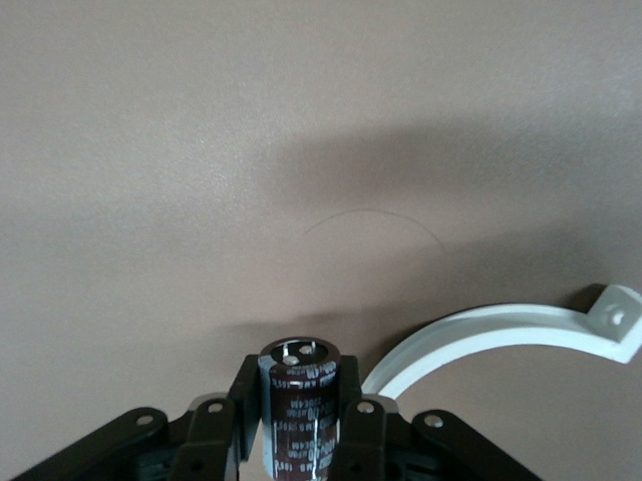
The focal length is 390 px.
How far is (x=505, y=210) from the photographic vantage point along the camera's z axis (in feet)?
0.559

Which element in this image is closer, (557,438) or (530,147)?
(530,147)

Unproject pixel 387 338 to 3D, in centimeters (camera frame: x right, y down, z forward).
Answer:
(3.0, 4.5, 18.5)

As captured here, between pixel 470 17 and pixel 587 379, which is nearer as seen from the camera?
pixel 470 17

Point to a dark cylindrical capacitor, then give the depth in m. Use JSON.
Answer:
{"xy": [298, 406], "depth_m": 0.133}

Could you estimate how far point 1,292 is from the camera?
19.3cm

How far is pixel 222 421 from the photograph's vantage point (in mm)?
110

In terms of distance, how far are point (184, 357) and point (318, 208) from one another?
10.1 centimetres

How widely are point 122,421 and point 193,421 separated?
19mm

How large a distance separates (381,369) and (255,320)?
0.064 metres

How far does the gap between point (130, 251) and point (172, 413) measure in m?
0.087

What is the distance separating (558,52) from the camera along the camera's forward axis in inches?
6.17

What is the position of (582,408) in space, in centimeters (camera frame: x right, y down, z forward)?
(12.5, 7.9, 18.6)

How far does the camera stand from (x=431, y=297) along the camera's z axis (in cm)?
18.0

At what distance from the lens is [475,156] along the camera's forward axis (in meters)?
0.167

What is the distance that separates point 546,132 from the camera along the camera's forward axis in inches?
6.41

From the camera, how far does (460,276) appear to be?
0.177 meters
